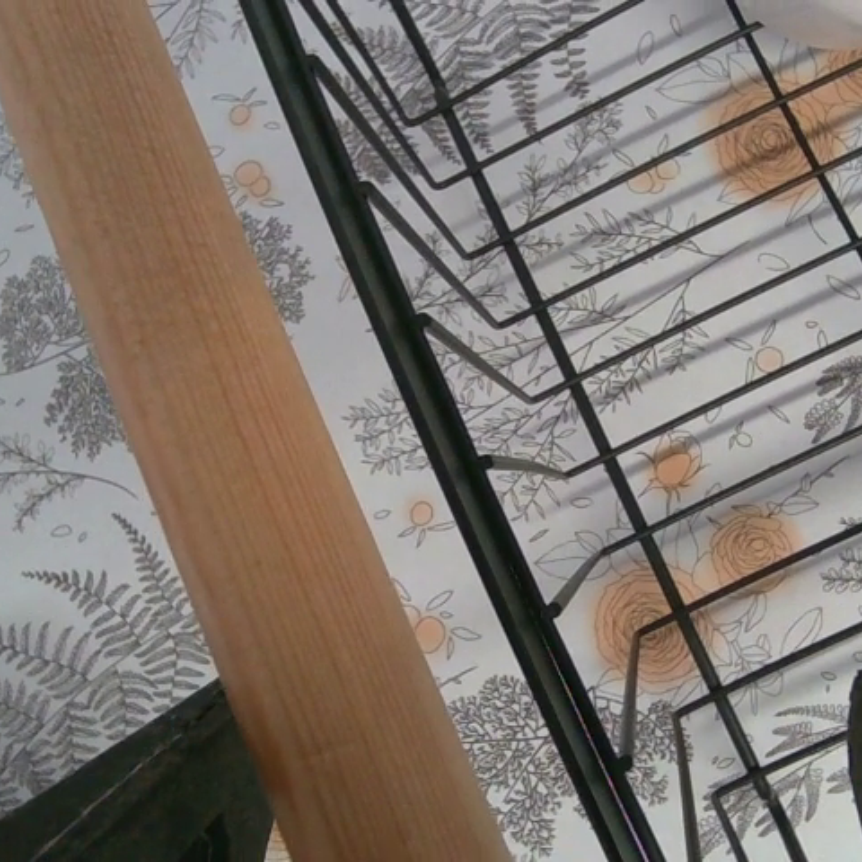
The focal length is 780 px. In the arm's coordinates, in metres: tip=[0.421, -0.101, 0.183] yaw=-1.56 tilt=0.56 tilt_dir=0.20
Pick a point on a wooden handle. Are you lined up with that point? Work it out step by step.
Wooden handle: pixel (367, 776)
Spot straight below the gripper: (621, 584)
Offset right in the picture ~ -0.016 m
Offset up in the picture ~ -0.001 m
Picture right, in the arm's axes = (cos(yaw), sin(yaw)) = (cos(-1.56), sin(-1.56)) = (0.011, -1.000)
Picture up, in the arm's axes = (-sin(yaw), cos(yaw)) = (1.000, 0.011)
Move = offset right * picture right + offset up * picture up = -0.016 * (0.011, -1.000) + (-0.001) * (1.000, 0.011) = (-0.001, 0.016) m
Goal = tip + move = (0.421, -0.101) + (-0.001, 0.016) = (0.420, -0.085) m
Length of the move = sqrt((-0.001)**2 + 0.016**2) = 0.016 m
Lined up (within 0.02 m)? 0.016 < 0.02, so yes
